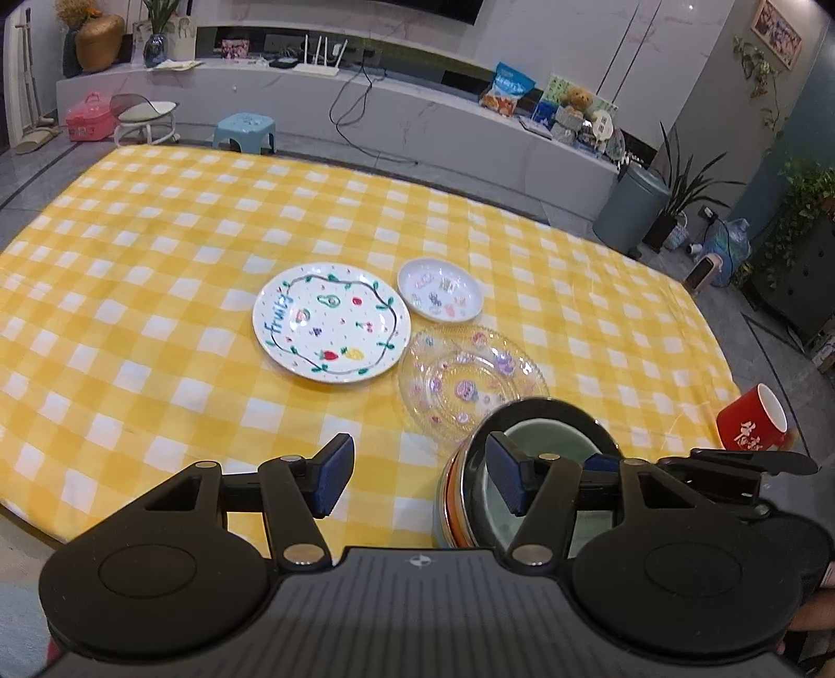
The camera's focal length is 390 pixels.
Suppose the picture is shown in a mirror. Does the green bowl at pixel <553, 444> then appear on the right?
no
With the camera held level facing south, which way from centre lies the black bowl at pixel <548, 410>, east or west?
west
